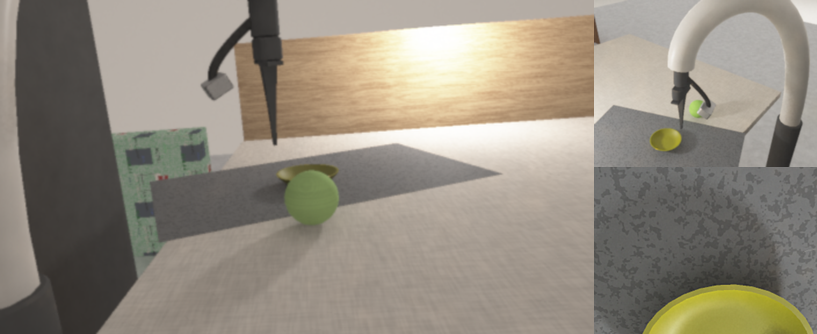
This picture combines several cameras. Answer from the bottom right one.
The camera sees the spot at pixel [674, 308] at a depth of 0.164 meters.
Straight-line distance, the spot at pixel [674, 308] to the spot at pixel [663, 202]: 0.054 meters.
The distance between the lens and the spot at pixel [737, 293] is 0.166 meters.
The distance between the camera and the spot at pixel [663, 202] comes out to 0.160 meters.
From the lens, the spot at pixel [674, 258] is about 0.171 meters away.
